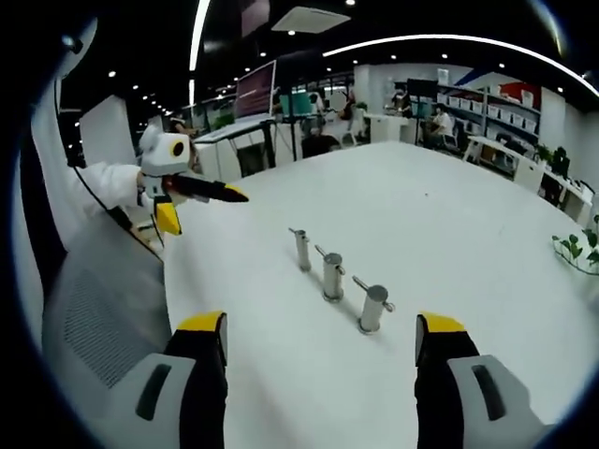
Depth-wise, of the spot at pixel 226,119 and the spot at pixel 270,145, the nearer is the spot at pixel 270,145.
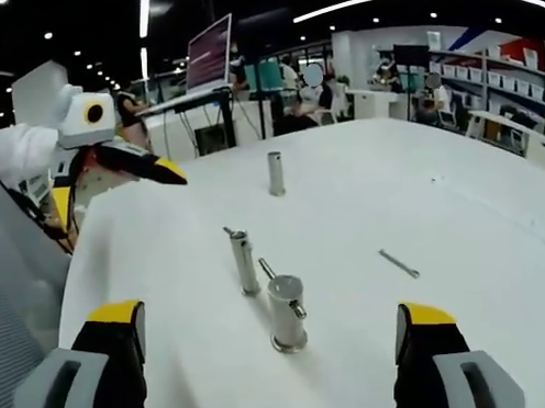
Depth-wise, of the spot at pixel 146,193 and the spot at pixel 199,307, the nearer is the spot at pixel 199,307.
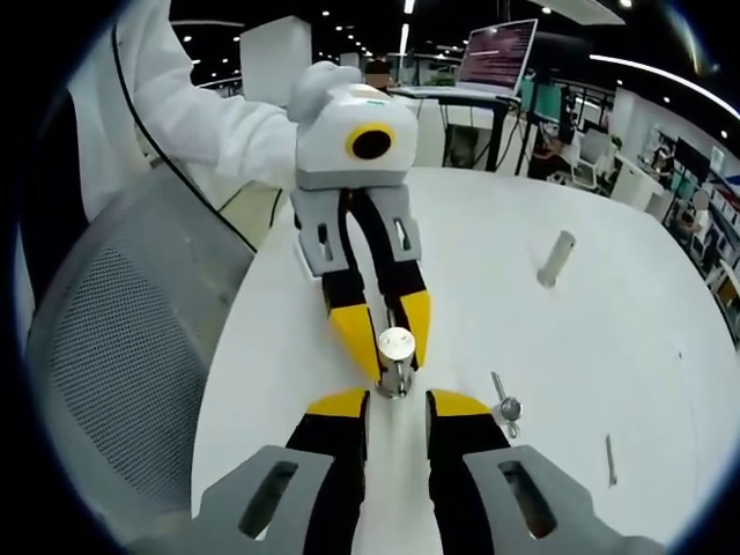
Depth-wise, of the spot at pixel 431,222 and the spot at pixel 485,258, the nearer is the spot at pixel 485,258.
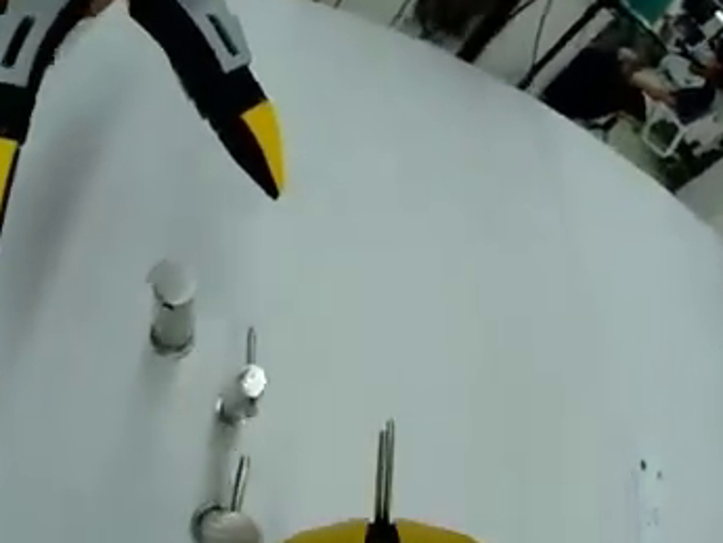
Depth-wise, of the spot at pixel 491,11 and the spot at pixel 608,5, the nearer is the spot at pixel 491,11.
